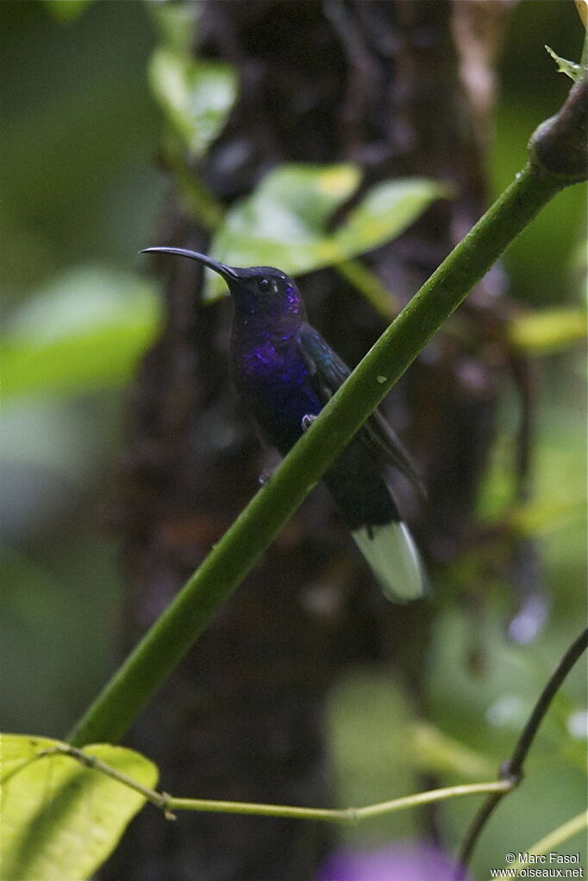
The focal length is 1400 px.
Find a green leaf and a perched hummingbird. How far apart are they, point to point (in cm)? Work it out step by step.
Green leaf: at (309, 215), depth ≈ 52.4 cm
Perched hummingbird: at (300, 395), depth ≈ 41.8 cm
Offset across the image ≈ 7.1 cm
Depth offset = 52.4 - 41.8 = 10.6 cm
Straight-line distance = √(offset across the image² + depth offset²) = √(7.1² + 10.6²) = 12.8 cm
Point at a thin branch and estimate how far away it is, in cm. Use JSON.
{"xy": [269, 810], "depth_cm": 35.3}
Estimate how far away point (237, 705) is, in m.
0.59
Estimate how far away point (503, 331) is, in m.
0.62
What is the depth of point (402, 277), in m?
0.59
